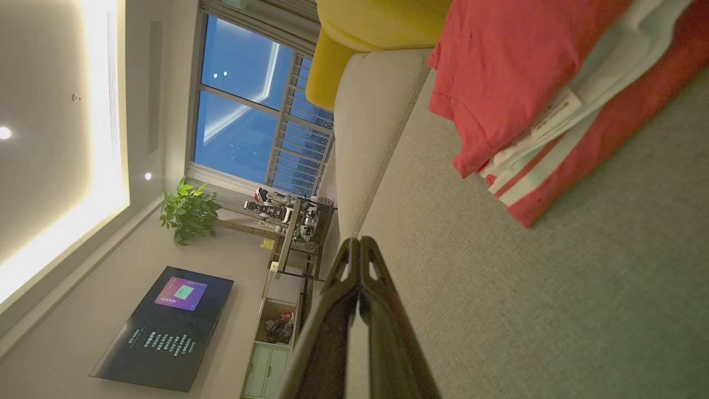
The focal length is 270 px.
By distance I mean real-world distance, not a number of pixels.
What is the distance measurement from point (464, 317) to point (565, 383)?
0.229 feet

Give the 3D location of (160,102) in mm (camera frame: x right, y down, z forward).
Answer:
(-2295, -1134, 3195)

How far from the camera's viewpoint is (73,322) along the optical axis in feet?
7.291

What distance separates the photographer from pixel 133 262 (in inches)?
112.61

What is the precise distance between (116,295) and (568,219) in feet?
11.436

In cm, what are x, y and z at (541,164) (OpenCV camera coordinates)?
(10.7, -2.0, 15.6)

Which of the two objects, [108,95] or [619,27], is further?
[108,95]

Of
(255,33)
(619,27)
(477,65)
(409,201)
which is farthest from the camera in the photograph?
(255,33)

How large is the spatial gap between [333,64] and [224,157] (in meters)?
2.374

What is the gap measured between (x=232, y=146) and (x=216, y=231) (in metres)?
1.194

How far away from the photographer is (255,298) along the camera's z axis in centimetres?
295.0

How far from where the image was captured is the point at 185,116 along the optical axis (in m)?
3.369

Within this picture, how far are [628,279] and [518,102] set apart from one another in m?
0.104

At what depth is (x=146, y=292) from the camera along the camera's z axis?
260.1 cm

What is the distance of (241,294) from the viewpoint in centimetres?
294.6

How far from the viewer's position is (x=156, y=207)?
3.557 metres

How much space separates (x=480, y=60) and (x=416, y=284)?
0.191 meters

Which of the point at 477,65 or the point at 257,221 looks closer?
the point at 477,65

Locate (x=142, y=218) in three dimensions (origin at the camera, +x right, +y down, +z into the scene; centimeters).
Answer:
(-261.9, 24.8, 332.6)

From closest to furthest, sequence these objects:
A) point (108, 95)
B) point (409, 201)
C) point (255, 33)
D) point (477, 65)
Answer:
point (477, 65) → point (409, 201) → point (108, 95) → point (255, 33)

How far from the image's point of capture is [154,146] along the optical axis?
3350 mm

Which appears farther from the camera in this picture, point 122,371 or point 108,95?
point 108,95

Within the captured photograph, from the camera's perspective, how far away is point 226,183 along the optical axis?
3905 mm
